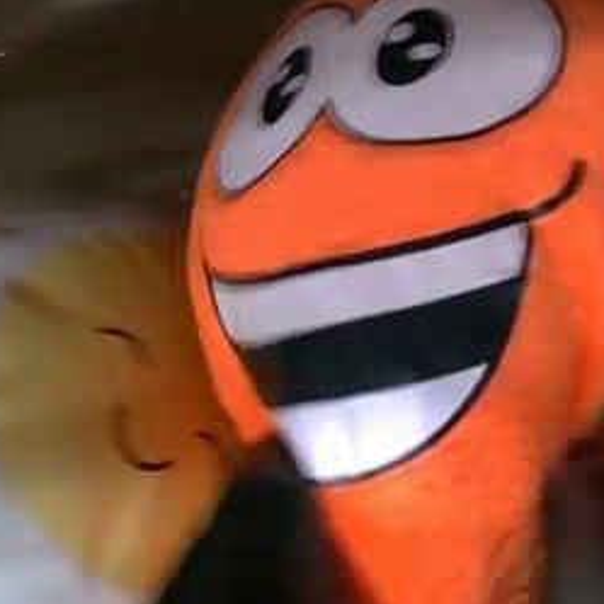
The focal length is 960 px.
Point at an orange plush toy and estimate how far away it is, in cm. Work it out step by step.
Pixel: (493, 161)
Edges: (191, 249), (600, 415)
Apparent size = √((600 - 191)² + (415 - 249)²) = 441 px
True size ≈ 4.3 cm
Distance from the camera = focal length × true size / apparent size = 960 × 4.3 / 441 = 9.4 cm
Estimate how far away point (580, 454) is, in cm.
8.3
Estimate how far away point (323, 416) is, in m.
0.081
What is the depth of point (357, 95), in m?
0.093
